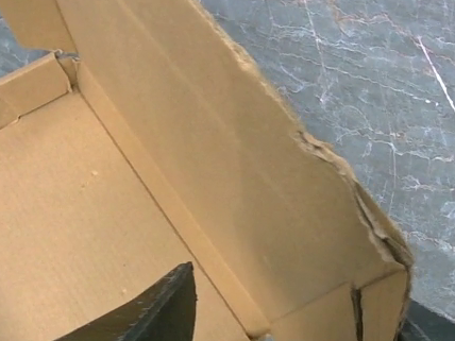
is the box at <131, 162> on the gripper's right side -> No.
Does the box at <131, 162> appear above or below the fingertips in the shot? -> Above.
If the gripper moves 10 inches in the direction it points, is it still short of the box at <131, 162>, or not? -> No.
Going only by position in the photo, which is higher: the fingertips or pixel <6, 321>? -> The fingertips.
